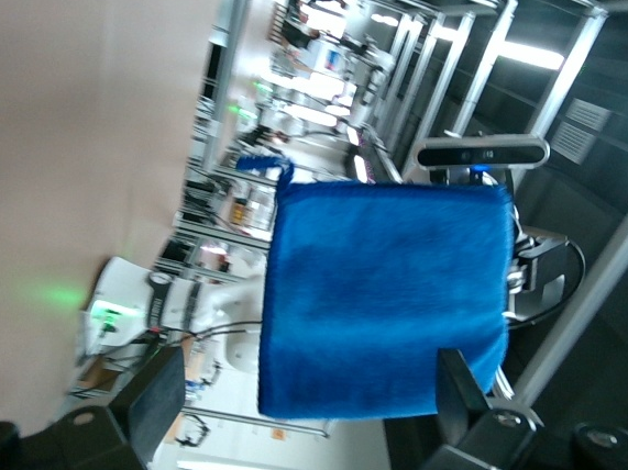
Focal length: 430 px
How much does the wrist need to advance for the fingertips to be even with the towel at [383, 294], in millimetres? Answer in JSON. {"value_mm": 27}
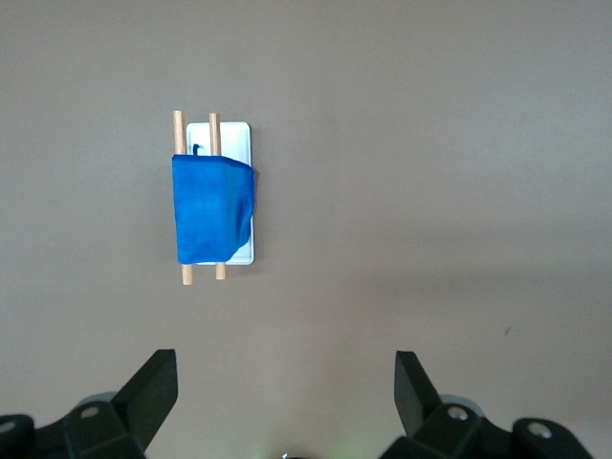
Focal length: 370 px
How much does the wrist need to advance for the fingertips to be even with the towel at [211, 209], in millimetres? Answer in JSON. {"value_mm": 372}
